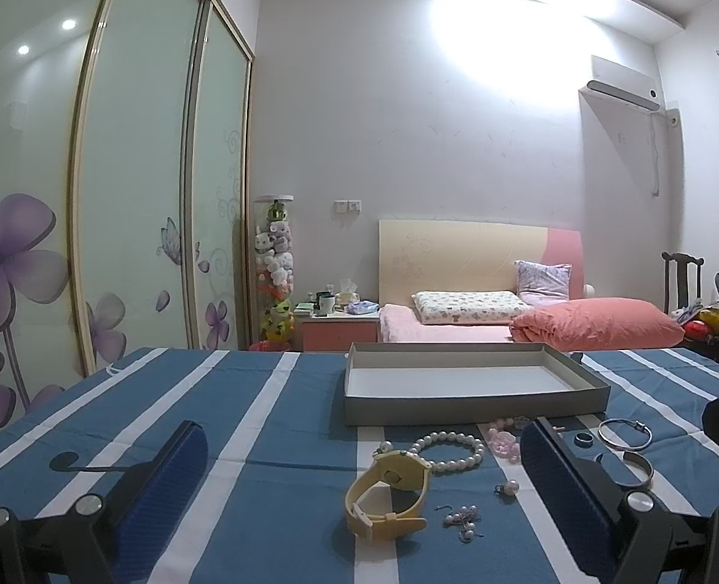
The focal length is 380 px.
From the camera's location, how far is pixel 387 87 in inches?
91.10

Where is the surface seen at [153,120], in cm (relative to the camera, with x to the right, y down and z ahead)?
(-80.2, -68.5, 121.4)

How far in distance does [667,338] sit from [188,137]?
226.7 centimetres

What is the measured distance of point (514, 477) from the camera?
0.28m

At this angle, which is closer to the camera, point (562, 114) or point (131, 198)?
point (131, 198)

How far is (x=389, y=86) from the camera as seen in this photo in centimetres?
231.3

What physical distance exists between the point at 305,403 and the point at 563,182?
8.704 feet

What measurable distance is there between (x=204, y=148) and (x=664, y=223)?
342.8 cm

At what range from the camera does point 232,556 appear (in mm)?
195

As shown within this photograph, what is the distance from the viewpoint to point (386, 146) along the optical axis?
2370 millimetres

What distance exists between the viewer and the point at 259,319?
2324 millimetres

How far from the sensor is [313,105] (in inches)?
91.82

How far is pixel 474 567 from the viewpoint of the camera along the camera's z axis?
0.19 metres

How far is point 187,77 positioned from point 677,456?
2016 mm

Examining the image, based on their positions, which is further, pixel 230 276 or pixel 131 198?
pixel 230 276

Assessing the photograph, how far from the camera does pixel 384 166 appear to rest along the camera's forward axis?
7.839 feet

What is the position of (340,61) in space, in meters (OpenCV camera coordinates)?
(-0.141, -1.615, 2.288)

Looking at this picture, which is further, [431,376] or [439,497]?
[431,376]

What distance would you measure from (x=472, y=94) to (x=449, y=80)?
0.611ft

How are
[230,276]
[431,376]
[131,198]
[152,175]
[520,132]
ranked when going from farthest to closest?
[520,132] → [230,276] → [152,175] → [131,198] → [431,376]

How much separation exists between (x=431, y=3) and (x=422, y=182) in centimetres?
149.4

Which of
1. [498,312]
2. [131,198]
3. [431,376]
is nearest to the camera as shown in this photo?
[431,376]

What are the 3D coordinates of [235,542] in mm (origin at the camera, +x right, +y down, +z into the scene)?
(-87, 171, 208)
